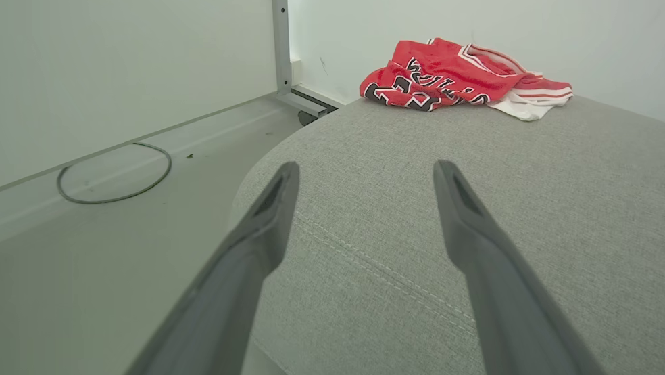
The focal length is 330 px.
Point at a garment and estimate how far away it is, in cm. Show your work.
Position in the image: (438, 72)
Edges: (378, 69), (570, 87)
Apparent size = sqrt((570 - 378)^2 + (87 - 69)^2) = 193 px
Physical size: about 27.9 cm
Distance from the camera = focal length * physical size / apparent size = 330 * 27.9 / 193 = 47.7 cm
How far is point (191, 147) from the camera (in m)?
0.926
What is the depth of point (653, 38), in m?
0.594
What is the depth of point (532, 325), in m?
0.060
